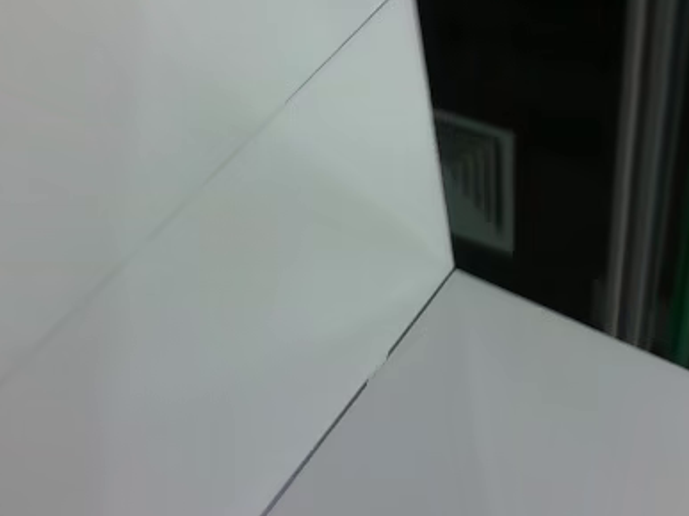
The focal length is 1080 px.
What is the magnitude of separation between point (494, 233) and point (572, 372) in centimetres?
246.6

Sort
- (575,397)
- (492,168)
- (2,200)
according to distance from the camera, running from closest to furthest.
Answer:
1. (2,200)
2. (575,397)
3. (492,168)

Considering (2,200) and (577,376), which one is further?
(577,376)

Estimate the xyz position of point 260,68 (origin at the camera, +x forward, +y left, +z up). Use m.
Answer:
(0.891, 0.069, 0.156)

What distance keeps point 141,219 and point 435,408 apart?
18.73 inches

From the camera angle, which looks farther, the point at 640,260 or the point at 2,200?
the point at 640,260

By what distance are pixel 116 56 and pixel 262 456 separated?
1.510ft

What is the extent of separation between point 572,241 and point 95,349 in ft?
9.339

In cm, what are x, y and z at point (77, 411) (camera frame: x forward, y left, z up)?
(79.8, 19.8, -11.5)

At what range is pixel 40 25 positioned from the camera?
678 millimetres

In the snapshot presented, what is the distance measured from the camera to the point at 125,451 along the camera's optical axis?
0.862 metres

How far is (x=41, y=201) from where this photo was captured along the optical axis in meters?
0.715

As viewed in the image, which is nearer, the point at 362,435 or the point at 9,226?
the point at 9,226

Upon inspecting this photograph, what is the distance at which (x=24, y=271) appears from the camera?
71.6cm

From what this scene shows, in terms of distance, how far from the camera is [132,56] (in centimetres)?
75.6

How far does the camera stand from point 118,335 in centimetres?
81.8

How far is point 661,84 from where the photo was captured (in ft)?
8.905

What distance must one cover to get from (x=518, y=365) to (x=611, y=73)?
6.191 ft

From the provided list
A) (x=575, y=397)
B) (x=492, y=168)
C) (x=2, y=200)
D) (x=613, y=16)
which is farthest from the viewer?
(x=492, y=168)

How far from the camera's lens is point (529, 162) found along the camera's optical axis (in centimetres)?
333.0

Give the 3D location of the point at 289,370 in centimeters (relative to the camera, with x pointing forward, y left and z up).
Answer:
(105.3, 5.4, -11.1)

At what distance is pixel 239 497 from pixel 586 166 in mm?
2379

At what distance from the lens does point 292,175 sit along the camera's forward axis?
3.189ft
